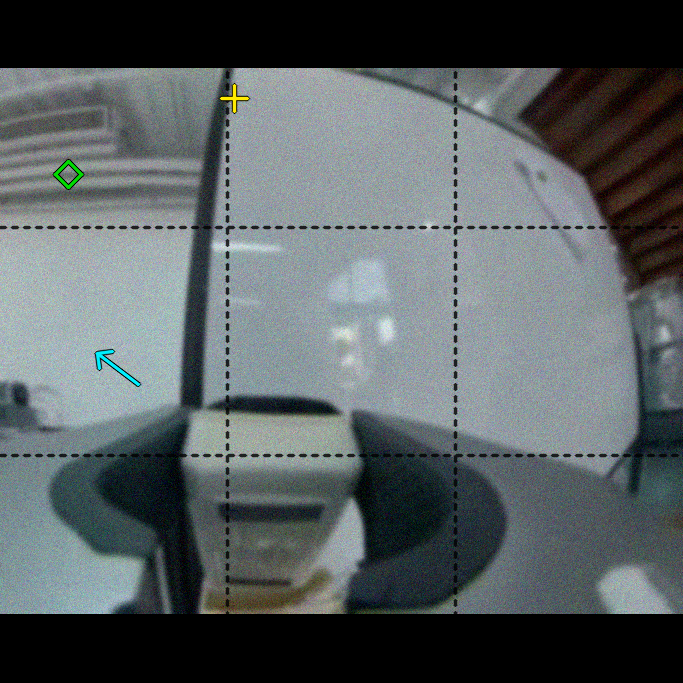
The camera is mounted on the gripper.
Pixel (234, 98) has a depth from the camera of 0.25 meters.
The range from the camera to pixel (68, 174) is 1.01 meters.
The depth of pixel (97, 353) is 1.40 meters.
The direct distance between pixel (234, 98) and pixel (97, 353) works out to 2.03 meters.
